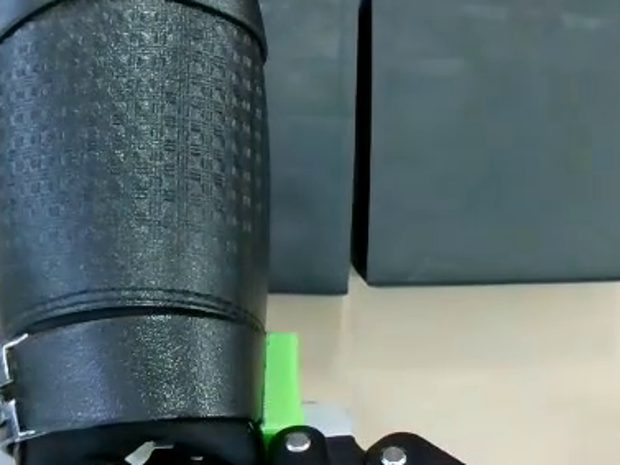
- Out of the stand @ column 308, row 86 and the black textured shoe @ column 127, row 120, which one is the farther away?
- The stand, by depth.
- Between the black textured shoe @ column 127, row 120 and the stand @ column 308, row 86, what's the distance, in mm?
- Roughly 246 millimetres in a straight line.
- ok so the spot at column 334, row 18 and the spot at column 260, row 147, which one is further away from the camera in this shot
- It would be the spot at column 334, row 18.
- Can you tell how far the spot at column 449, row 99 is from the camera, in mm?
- Roughly 356 millimetres.
